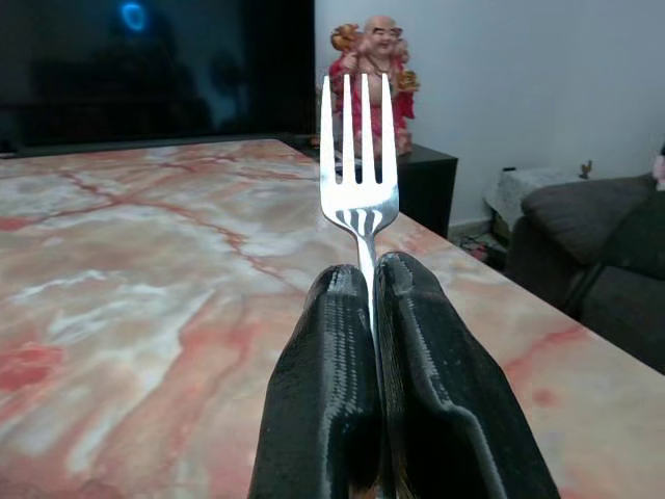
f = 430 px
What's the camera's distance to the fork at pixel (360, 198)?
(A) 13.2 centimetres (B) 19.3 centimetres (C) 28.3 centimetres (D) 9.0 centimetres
A
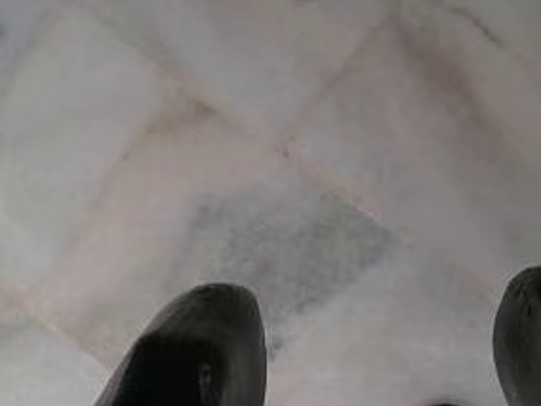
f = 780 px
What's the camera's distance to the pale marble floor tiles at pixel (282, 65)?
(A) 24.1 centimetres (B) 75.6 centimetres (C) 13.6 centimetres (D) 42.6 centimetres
B
